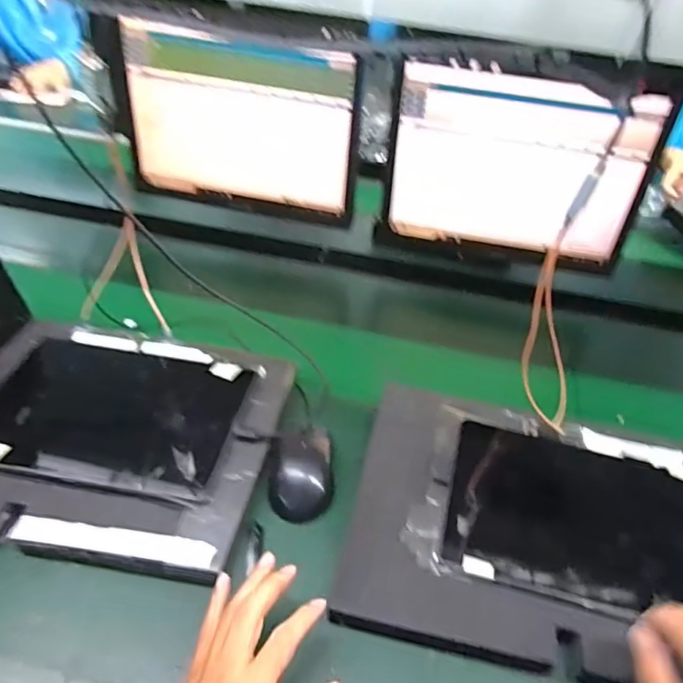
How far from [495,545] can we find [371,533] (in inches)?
16.92

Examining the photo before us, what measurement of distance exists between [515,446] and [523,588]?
1.350 ft

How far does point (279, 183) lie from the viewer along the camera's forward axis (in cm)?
87.6

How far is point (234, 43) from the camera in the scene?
75.3cm

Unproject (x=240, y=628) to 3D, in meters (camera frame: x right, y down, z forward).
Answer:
(-0.070, 0.202, 0.409)

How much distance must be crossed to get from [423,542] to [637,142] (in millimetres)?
568

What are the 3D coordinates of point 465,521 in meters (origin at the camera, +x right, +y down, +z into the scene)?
(0.171, 0.246, 0.769)

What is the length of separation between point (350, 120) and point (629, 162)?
38.4 cm

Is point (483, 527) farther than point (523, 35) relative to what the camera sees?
Yes

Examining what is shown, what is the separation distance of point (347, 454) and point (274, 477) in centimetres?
8.6

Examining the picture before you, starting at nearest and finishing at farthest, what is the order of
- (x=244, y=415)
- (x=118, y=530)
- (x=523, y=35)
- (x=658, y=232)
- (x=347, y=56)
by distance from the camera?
(x=523, y=35), (x=118, y=530), (x=244, y=415), (x=347, y=56), (x=658, y=232)

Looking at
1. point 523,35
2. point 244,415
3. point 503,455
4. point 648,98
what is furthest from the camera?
point 503,455

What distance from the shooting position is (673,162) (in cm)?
107.2

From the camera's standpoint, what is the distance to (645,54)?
0.377 metres

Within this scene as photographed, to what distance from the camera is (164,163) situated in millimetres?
890

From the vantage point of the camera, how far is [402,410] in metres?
0.611

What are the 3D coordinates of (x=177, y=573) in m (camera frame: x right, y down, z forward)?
(-0.138, 0.196, 0.493)

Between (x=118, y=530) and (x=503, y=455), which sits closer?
(x=118, y=530)

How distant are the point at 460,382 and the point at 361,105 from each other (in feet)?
1.344

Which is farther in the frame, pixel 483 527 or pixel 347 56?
pixel 483 527

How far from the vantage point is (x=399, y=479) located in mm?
554

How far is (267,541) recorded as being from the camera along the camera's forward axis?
527 mm

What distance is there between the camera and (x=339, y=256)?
939 mm
